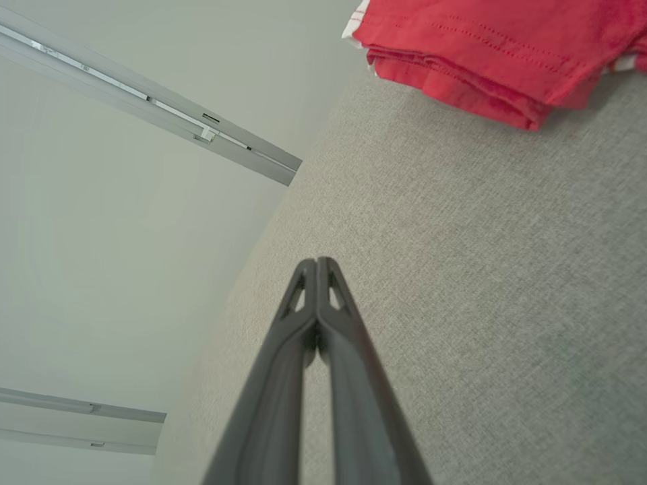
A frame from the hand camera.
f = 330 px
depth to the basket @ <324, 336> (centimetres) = No basket in this image.
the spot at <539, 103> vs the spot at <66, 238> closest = spot at <539, 103>
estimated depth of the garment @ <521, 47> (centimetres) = 14.8
